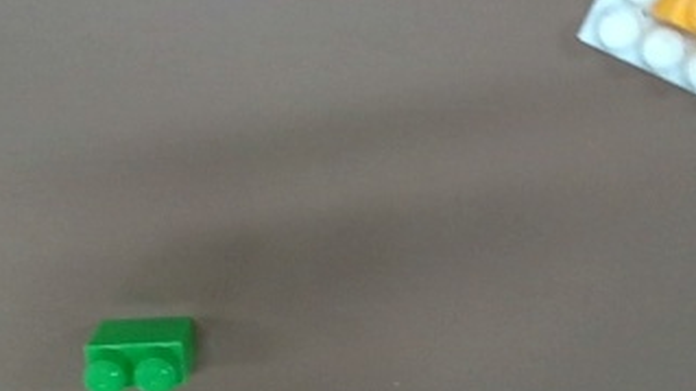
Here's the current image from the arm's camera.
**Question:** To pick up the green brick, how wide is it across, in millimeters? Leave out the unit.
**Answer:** 67

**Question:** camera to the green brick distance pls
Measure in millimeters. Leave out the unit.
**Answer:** 535

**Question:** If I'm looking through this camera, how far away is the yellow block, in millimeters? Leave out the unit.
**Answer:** 508

